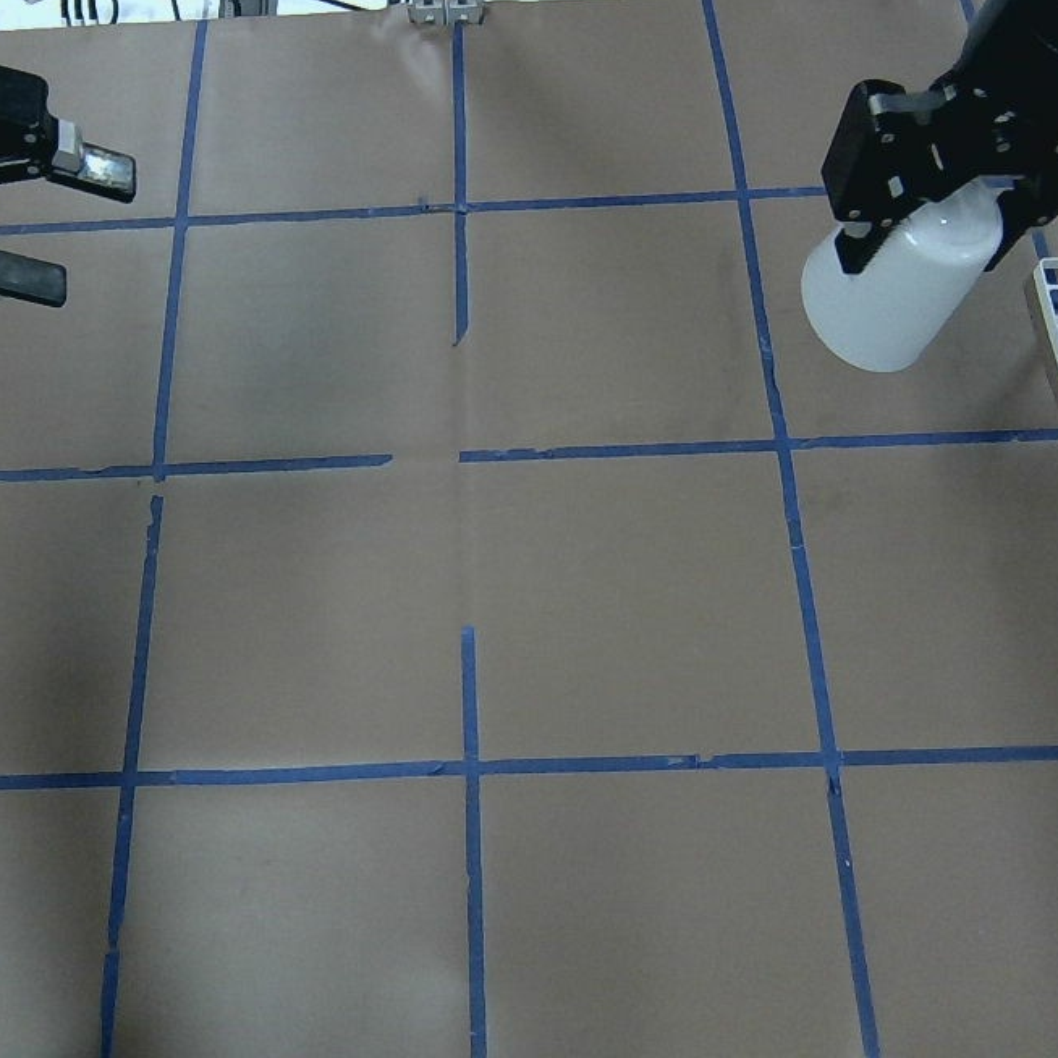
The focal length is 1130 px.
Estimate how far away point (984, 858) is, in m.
0.745
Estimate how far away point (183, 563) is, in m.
0.863
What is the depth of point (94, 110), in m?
1.046
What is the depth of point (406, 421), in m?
0.900
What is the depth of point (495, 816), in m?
0.771
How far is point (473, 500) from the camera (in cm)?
86.6
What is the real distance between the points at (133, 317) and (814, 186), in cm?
59.1
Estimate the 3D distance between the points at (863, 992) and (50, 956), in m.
0.527
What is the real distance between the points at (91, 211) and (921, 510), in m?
0.733
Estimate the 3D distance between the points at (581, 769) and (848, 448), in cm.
32.3
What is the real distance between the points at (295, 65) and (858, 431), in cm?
60.4
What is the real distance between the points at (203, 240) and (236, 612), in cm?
34.4
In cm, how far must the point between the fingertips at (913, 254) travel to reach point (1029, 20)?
16.3
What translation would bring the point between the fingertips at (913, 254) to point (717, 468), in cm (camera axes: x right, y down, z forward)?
-1.8, 10.2, 31.7
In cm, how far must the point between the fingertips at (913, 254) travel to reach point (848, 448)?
33.9
